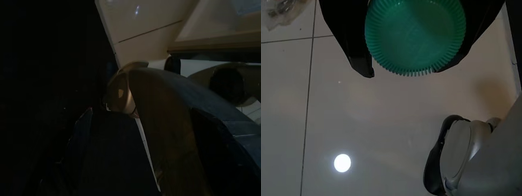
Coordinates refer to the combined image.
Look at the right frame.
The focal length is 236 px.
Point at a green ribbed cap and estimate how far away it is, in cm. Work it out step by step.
Position in the image: (414, 22)
Opposite edges: (365, 21), (465, 21)
Size in pixels = 465 - 365 = 100 px
True size ~ 2.8 cm
Distance = focal length * true size / size in pixels = 236 * 2.8 / 100 = 6.6 cm
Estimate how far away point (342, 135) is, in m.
0.57
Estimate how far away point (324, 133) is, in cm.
57.1
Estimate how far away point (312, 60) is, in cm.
61.5
